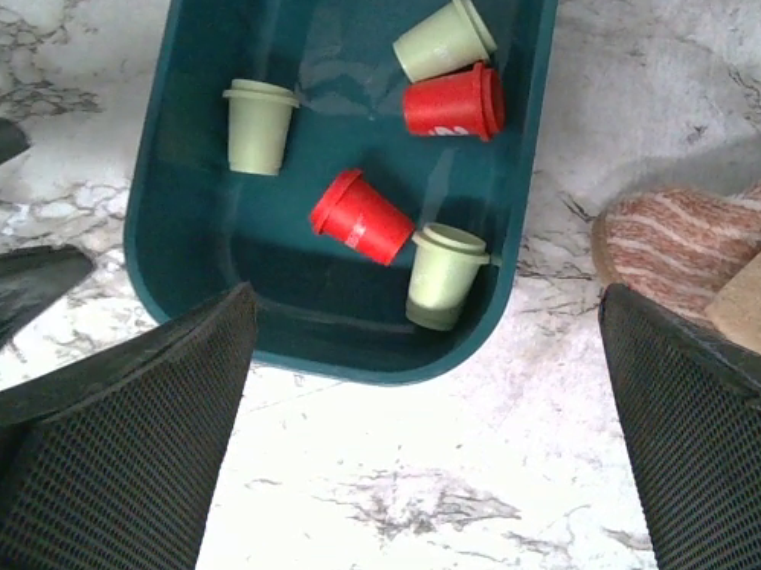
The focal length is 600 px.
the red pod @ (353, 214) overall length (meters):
0.043
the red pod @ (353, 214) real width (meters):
0.027
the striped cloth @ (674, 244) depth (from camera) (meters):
0.263
